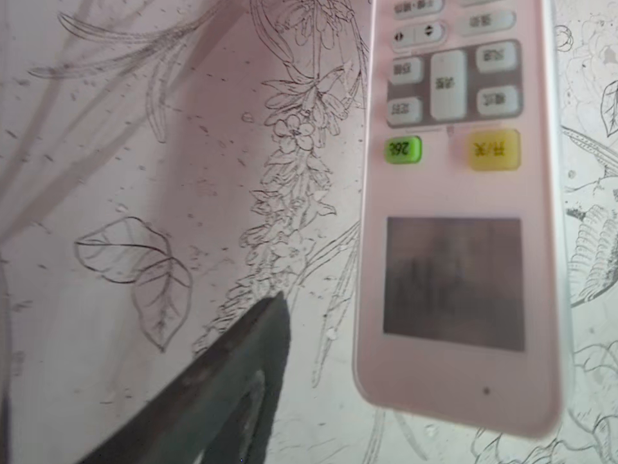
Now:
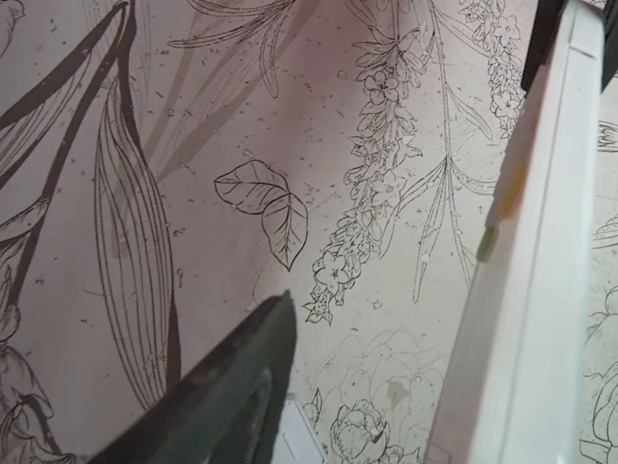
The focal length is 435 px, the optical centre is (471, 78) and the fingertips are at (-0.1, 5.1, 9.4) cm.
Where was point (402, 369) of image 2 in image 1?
out of view
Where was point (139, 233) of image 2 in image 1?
out of view
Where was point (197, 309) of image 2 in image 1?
[38, 403]
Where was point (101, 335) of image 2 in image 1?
out of view
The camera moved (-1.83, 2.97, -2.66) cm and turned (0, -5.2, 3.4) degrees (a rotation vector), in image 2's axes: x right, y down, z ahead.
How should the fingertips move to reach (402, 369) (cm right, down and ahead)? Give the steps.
Match in image 1: out of view, so can't triangulate
Depth ≈ 25.3 cm
Right of the camera ≈ -4.0 cm
Down from the camera ≈ 15.8 cm
From the fingertips = (right, down, depth) − fingertips = (-4.0, 15.8, 25.3) − (-0.1, 5.1, 9.4) = (-3.9, 10.7, 15.9) cm
Between the fingers? no
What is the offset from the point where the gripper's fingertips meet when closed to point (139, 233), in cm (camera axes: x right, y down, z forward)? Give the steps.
Match in image 1: out of view, so can't triangulate
Depth ≈ 24.5 cm
Right of the camera ≈ -18.7 cm
Down from the camera ≈ 8.2 cm
From the fingertips = (right, down, depth) − fingertips = (-18.7, 8.2, 24.5) − (-0.1, 5.1, 9.4) = (-18.6, 3.1, 15.1) cm
Between the fingers? no
